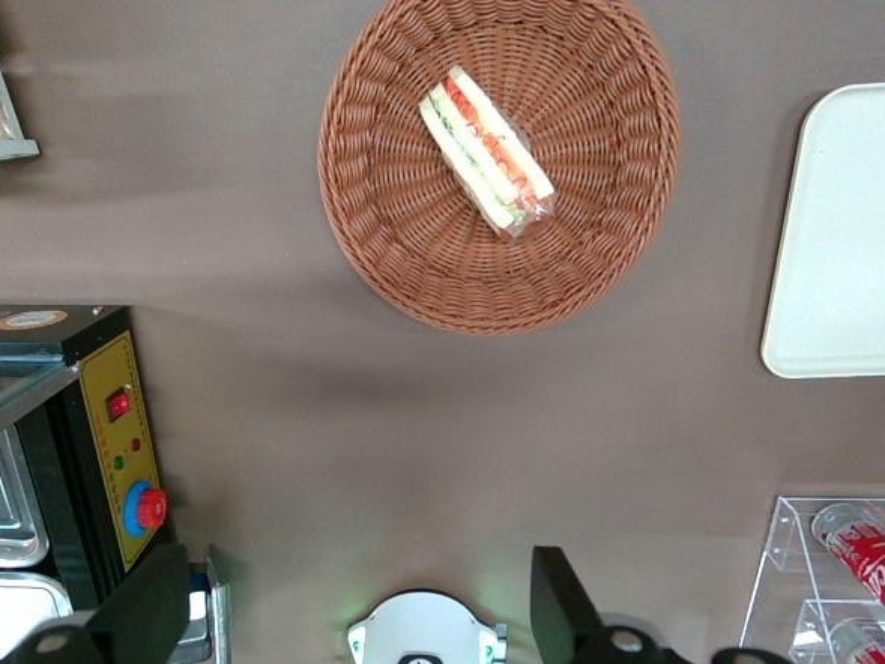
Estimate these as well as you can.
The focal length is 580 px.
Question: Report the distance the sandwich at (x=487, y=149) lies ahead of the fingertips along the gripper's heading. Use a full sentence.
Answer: In the pointing direction, the distance still to close between the jaws and the sandwich at (x=487, y=149) is 30.9 centimeters.

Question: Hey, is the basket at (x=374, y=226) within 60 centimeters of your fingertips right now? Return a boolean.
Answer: True

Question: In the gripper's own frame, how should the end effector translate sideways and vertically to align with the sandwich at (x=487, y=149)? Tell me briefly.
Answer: It's 7.4 centimeters right and 17.0 centimeters up.

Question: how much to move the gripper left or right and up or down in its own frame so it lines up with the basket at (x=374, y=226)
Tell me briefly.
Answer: It's 1.6 centimeters left and 11.9 centimeters up.

